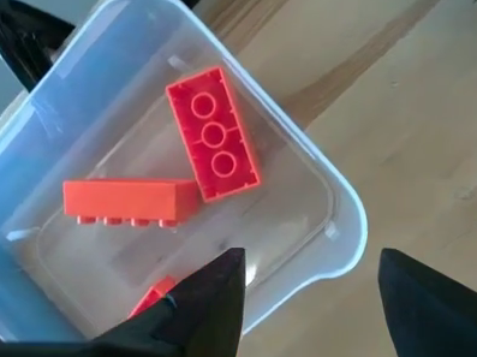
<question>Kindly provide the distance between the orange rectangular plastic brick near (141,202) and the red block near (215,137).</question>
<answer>around 5.1 centimeters</answer>
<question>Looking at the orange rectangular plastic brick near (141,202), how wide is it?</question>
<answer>around 2.4 centimeters</answer>
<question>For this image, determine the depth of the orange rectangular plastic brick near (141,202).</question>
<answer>around 20.1 centimeters</answer>
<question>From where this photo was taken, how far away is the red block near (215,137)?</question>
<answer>around 20.8 centimeters</answer>
